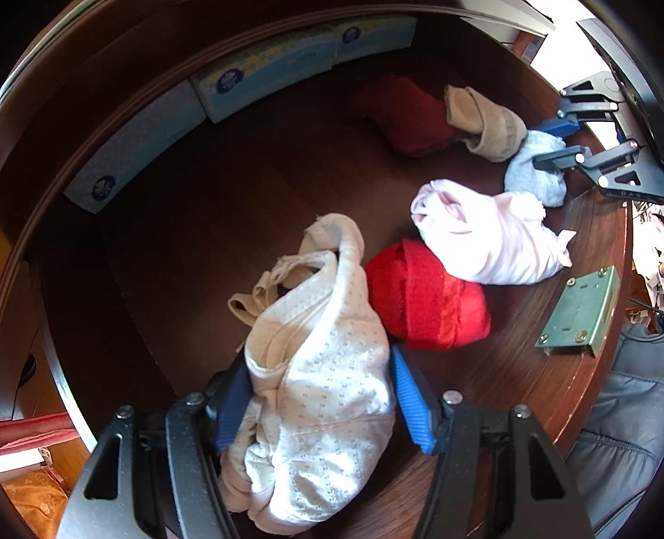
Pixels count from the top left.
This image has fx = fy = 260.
* **distance camera to the pink roll at [486, 241]:** 0.087 m.
* **the cream dotted underwear at [324, 373] vs the bright red roll at [428, 299] closest:** The cream dotted underwear.
* **the dark wooden drawer at [257, 174] distance from viewpoint:** 0.161 m.
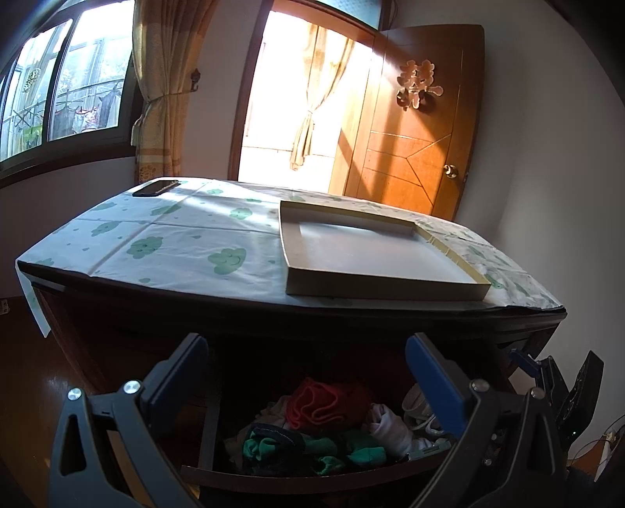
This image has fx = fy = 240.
* **distance camera to the phone at [154, 188]:** 0.500 m.
* **pixel [361, 108] vs the dark wooden bench at [273, 312] closest:** The dark wooden bench at [273, 312].
* **the cloud-print cloth at [175, 242] distance from viewpoint:** 0.284 m.
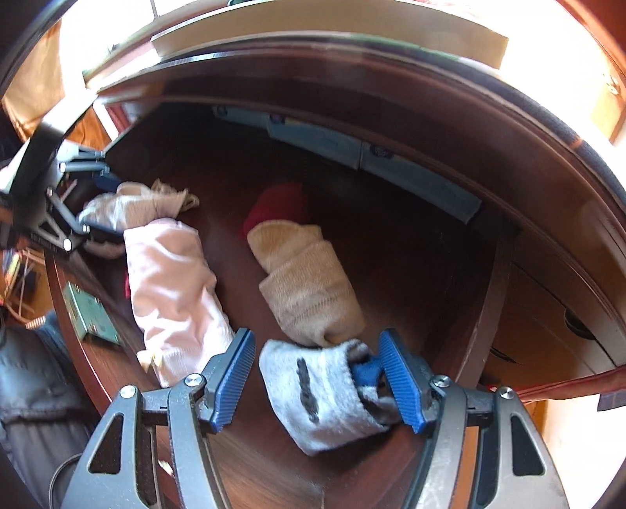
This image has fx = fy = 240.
* **distance camera to the beige sock roll at [309, 274]:** 0.143 m.
* **pixel [226, 79] vs pixel [367, 264] closest:** Pixel [226, 79].
* **pixel [497, 264] distance from viewpoint:** 0.108 m.
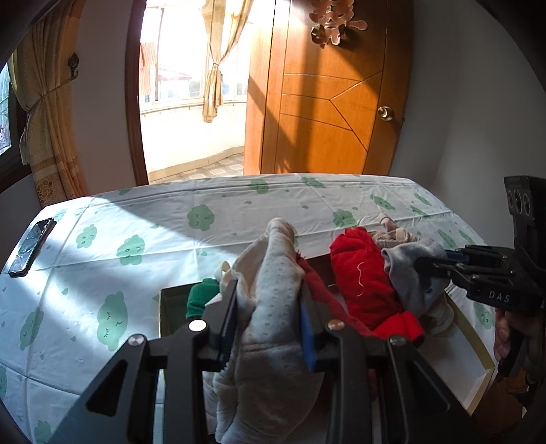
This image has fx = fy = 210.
* **distance camera to the table at [143, 219]:** 0.297 m.
* **the red garment at [362, 280] vs the cream dotted garment at [270, 294] closest:** The cream dotted garment.
* **pixel [392, 333] distance from viewpoint:** 0.124 m.
